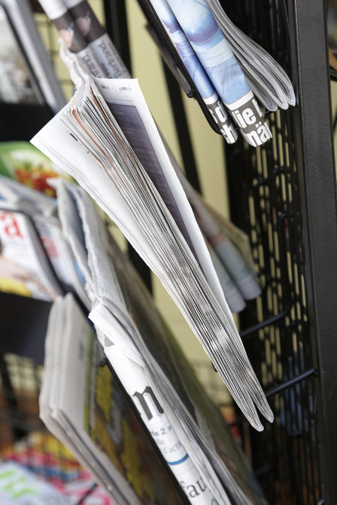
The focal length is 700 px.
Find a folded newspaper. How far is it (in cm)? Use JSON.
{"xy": [150, 211], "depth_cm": 60.5}
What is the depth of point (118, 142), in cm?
59.3
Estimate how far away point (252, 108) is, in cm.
62.1
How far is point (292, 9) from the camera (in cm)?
61.8
